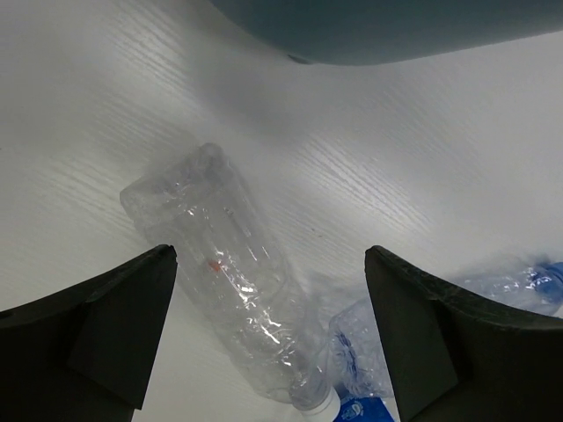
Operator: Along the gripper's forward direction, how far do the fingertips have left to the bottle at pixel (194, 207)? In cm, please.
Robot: Approx. 6.4 centimetres.
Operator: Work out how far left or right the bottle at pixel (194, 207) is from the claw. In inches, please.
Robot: Looks like 2.0 inches left.
